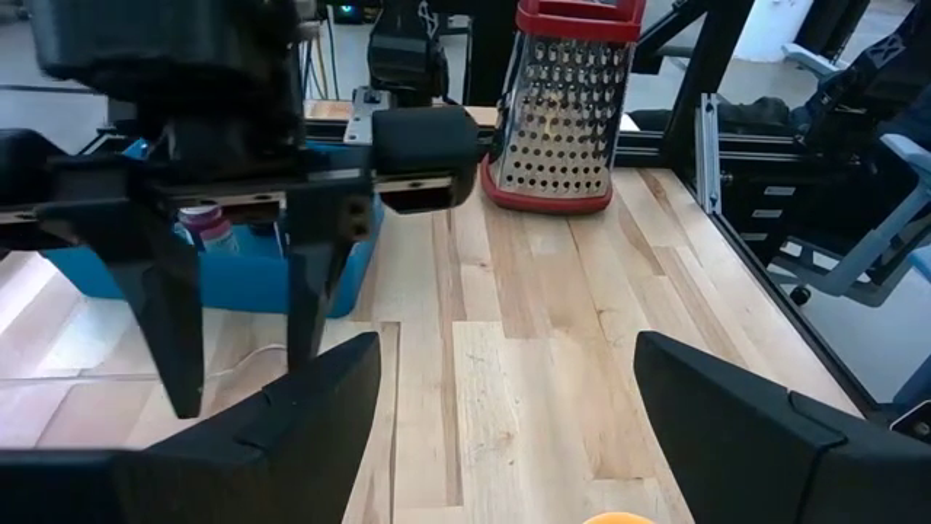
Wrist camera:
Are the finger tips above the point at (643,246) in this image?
No.
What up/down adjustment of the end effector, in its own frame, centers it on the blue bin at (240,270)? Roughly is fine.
The up/down move of the end effector in its own frame that lines it up with the blue bin at (240,270) is 0.07 m down.
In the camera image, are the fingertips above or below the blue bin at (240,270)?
In the camera image, the fingertips are below the blue bin at (240,270).
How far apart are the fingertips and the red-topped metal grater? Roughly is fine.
From the fingertips, the distance to the red-topped metal grater comes to 0.41 m.
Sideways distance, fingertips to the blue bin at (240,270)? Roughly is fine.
Compared with the fingertips, the blue bin sits off to the side by 0.18 m left.
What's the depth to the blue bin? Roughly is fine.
The distance between the lens and the blue bin is 0.36 m.
